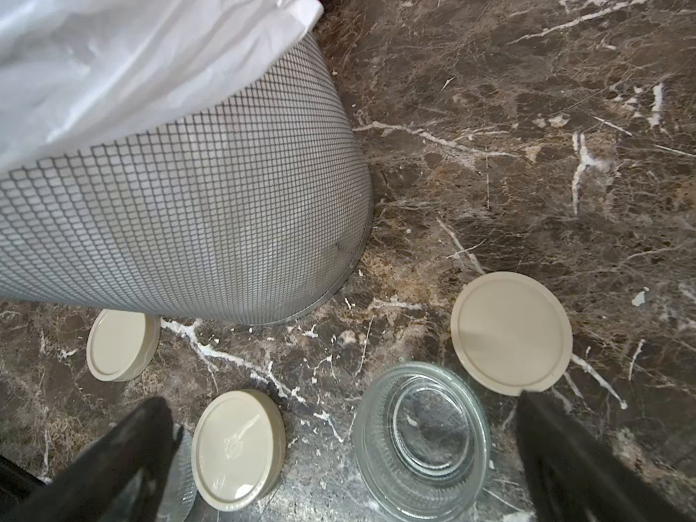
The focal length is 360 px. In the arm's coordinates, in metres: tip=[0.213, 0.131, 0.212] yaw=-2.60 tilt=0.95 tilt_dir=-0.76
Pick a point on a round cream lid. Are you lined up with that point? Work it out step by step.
Round cream lid: at (511, 322)
Where the gripper would land if lowered straight down: (441, 400)
Offset right in the image ~ 0.055 m
Offset up in the image ~ 0.049 m
Image right, in the arm's axes = (cos(yaw), sin(yaw)) = (cos(-2.60), sin(-2.60)) = (-0.857, -0.516)
Image up, in the arm's axes = (-sin(yaw), cos(yaw)) = (0.516, -0.857)
Move = offset right * image right + offset up * image up = 0.055 * (-0.857, -0.516) + 0.049 * (0.516, -0.857) = (-0.022, -0.070) m
Target = tip + move = (0.213, 0.131) + (-0.022, -0.070) = (0.191, 0.061) m
Length of the move = sqrt((-0.022)**2 + (-0.070)**2) = 0.073 m
Lined up (within 0.02 m)? 0.073 >= 0.02, so no
